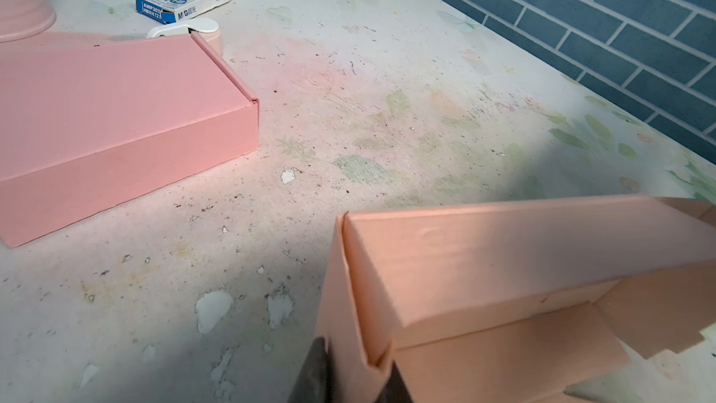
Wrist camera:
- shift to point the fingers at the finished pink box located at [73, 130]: Left: 14.9 centimeters / up: 3.9 centimeters.
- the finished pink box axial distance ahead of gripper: 9.7 centimeters.
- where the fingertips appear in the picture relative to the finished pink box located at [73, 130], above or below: Below.
